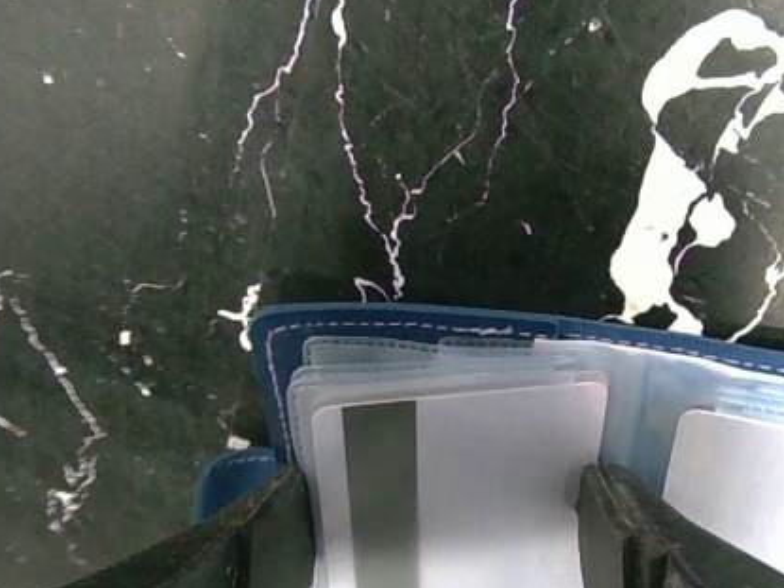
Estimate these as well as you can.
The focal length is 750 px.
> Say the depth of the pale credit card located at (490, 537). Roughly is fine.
0.15 m
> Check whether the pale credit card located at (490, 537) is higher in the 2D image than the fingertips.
no
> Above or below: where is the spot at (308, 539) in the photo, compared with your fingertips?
below
